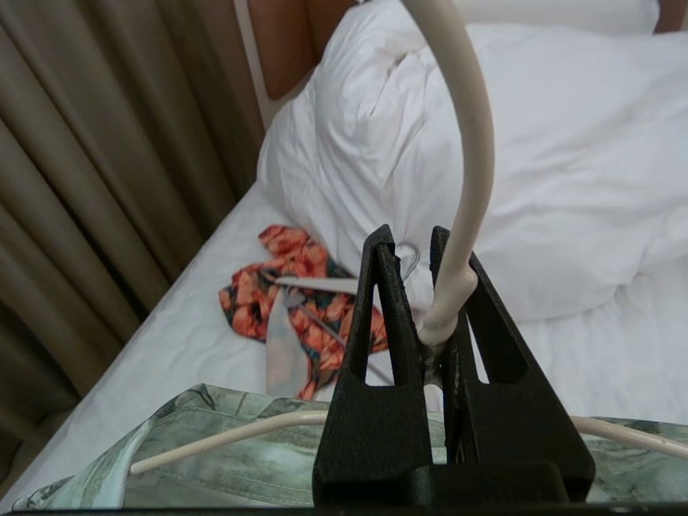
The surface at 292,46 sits 145.4 centimetres from the camera.
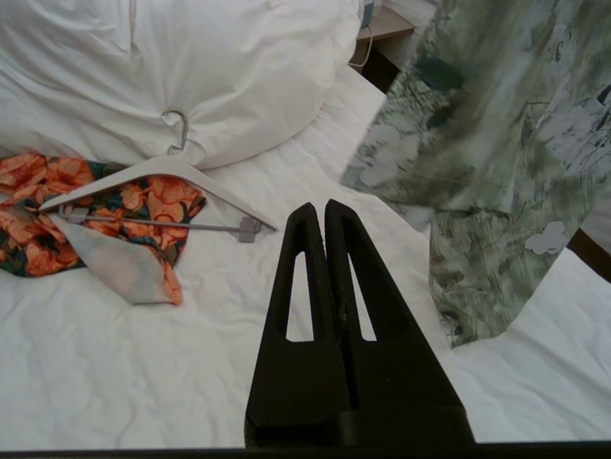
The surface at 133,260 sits 70.3 centimetres from the camera.
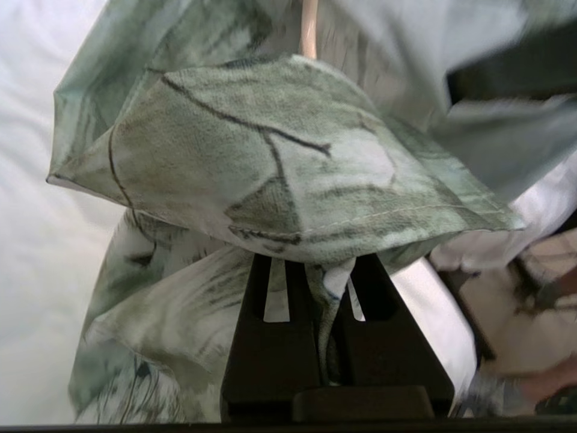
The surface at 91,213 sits 36.8 centimetres from the camera.
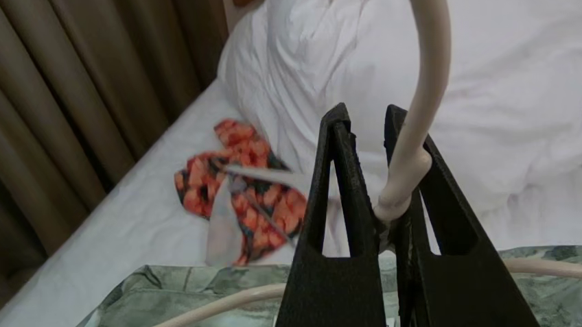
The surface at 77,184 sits 180.1 centimetres from the camera.
